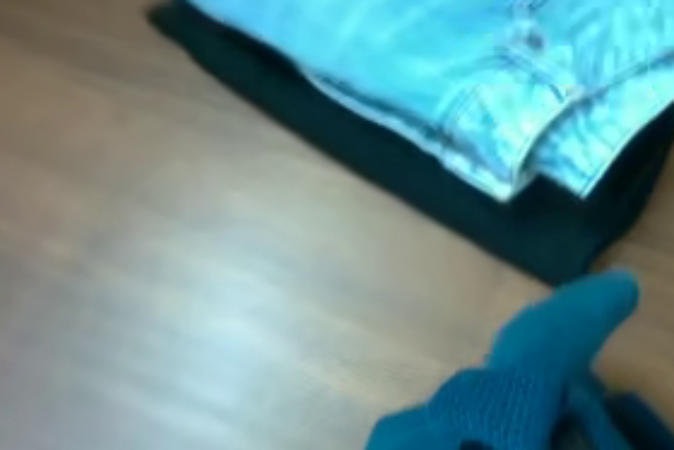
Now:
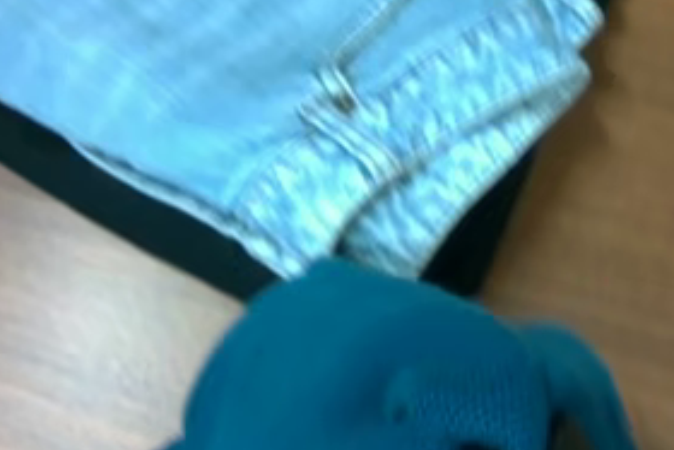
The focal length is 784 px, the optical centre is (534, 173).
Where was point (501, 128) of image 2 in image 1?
[667, 68]
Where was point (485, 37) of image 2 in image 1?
out of view
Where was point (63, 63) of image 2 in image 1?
[304, 3]
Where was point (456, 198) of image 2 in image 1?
[629, 122]
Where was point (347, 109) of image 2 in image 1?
[537, 46]
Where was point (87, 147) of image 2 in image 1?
[317, 75]
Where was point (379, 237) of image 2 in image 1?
[564, 150]
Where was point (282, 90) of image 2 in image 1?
[482, 29]
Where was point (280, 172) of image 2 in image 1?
[484, 92]
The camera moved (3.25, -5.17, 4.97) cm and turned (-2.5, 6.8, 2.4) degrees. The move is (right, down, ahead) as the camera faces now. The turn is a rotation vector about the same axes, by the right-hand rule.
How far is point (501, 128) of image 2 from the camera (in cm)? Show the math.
Same point in image 1: (667, 68)
Lens distortion: small
Without the rotation = (667, 68) rotated by (2.5, -6.8, -2.4) degrees = (568, 31)
Disparity in y = 31 - 128 = -97 px
Pixels from centre = 31 - 173 = -142 px
Depth = (focal length × move down - pixels from centre × move ahead) / disparity = (784 × (-5.17) - (-142) × 4.97) / (-97) = (-4053.28 - (-705.74)) / (-97) = -3347.54 / (-97) = 34.5 cm
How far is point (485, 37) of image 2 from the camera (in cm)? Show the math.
Same point in image 1: out of view, so can't triangulate
Depth by eye ≈ 35.4 cm
